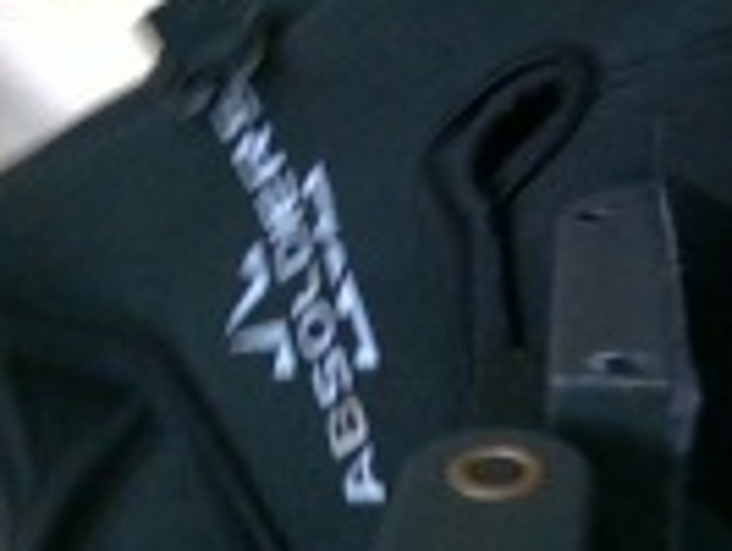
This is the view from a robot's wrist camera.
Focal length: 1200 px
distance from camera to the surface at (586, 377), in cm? 7.0 centimetres
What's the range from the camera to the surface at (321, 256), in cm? 11.2 centimetres
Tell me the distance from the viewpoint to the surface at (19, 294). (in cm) 13.6 centimetres
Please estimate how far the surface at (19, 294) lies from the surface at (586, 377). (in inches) 3.2 inches
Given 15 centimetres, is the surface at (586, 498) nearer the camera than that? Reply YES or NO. YES
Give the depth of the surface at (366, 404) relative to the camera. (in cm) 10.4 centimetres
